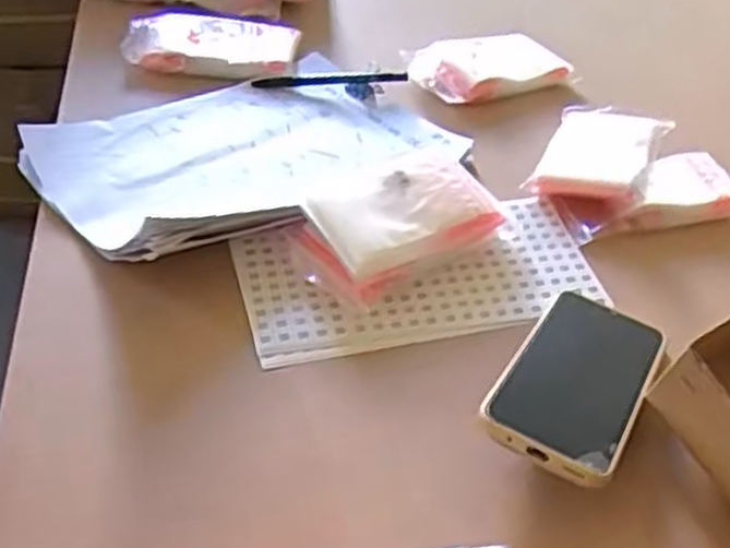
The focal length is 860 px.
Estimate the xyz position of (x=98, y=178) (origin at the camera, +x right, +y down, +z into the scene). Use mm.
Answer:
(-198, -72, 645)

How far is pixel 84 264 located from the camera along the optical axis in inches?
22.65

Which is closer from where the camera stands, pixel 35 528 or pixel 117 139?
pixel 35 528

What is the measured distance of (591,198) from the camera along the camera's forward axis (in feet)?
2.168

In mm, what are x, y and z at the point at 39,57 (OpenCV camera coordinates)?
(-530, -354, 1405)

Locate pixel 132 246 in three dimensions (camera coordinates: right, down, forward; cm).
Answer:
(-14.8, -1.8, 55.6)

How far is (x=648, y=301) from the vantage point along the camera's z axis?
645 millimetres

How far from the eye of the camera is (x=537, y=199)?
0.668 meters

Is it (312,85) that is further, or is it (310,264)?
(312,85)

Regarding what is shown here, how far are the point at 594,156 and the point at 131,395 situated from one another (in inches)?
15.72

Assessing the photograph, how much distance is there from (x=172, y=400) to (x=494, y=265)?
0.242 metres

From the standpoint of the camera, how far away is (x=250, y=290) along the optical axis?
568 mm

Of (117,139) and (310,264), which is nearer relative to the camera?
(310,264)

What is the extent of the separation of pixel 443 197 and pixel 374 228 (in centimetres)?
6.3

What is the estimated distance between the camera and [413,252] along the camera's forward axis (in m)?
0.578

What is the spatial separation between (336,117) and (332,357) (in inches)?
10.96

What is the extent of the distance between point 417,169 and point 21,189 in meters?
1.187

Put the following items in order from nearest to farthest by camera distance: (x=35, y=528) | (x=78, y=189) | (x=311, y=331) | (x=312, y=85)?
(x=35, y=528) < (x=311, y=331) < (x=78, y=189) < (x=312, y=85)

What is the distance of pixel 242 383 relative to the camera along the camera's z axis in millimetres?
522

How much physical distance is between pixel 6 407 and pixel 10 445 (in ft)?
0.068

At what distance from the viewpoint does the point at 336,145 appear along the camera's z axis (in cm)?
70.5

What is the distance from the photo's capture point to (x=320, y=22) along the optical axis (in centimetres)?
89.9

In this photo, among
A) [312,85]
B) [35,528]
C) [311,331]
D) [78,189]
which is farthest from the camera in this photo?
[312,85]
